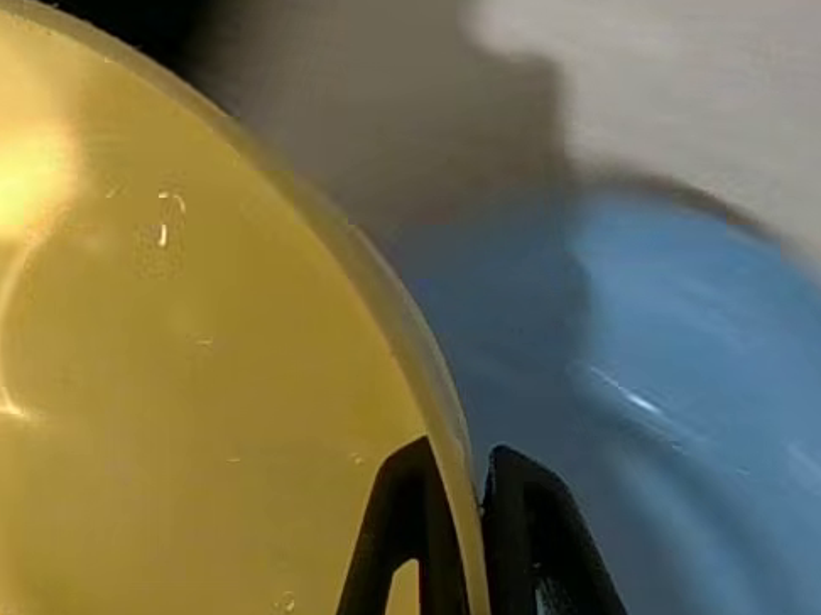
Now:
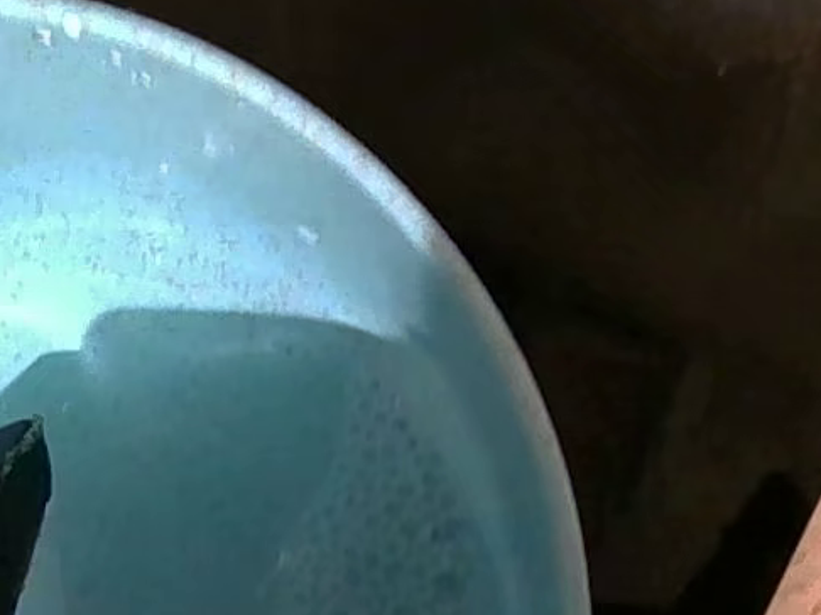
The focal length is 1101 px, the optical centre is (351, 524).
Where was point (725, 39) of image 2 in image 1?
out of view
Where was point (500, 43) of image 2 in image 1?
out of view
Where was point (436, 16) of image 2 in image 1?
out of view
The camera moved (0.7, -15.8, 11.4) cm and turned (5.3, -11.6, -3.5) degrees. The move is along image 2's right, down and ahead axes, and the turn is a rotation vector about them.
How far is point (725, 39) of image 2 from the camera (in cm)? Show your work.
Match in image 1: out of view, so can't triangulate
Depth ~ 14.6 cm
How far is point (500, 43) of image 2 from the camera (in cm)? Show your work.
Match in image 1: out of view, so can't triangulate
Depth ~ 14.7 cm
